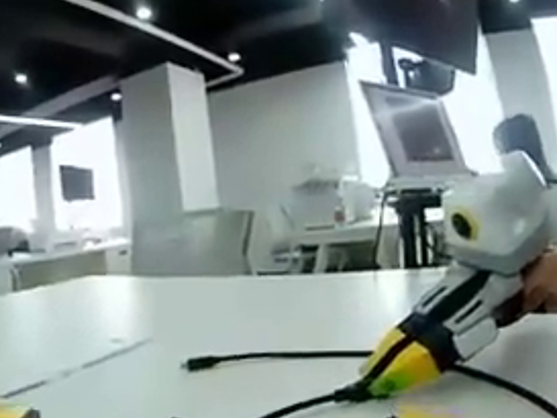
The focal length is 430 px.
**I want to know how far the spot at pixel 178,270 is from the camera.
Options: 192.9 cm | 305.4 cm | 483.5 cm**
192.9 cm

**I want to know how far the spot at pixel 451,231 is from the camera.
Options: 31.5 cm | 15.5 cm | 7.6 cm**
31.5 cm

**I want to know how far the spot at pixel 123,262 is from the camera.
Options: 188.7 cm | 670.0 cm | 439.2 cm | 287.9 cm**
287.9 cm

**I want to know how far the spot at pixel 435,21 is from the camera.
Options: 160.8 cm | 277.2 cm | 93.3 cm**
93.3 cm

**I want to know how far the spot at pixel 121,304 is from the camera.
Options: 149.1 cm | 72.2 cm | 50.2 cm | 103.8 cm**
72.2 cm

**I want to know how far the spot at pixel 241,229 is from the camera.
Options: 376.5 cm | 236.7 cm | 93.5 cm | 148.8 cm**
236.7 cm

